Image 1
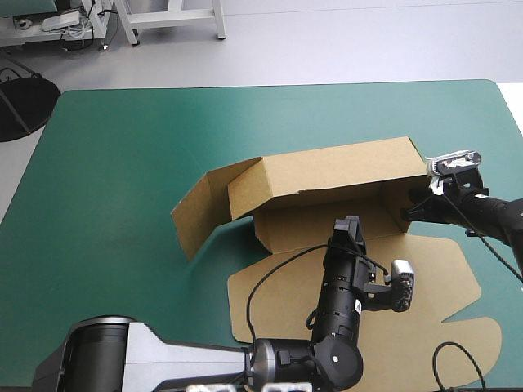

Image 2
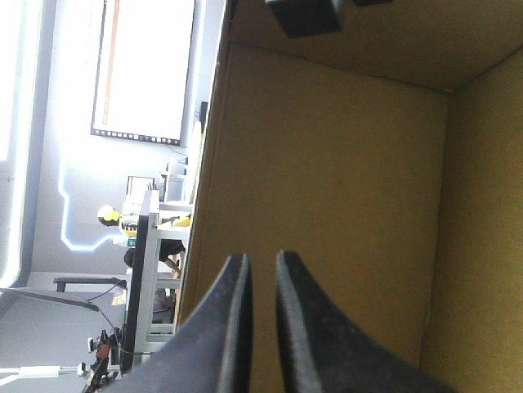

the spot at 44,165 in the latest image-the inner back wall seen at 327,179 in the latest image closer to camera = inner back wall seen at 327,179 in the latest image
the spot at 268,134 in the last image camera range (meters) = 0.26
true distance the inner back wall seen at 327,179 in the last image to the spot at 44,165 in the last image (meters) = 4.56
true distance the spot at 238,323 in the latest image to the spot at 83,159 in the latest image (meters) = 4.56
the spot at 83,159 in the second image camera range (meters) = 4.26
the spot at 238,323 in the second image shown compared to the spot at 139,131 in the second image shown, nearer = spot at 238,323 in the second image shown
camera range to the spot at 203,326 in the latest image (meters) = 0.08
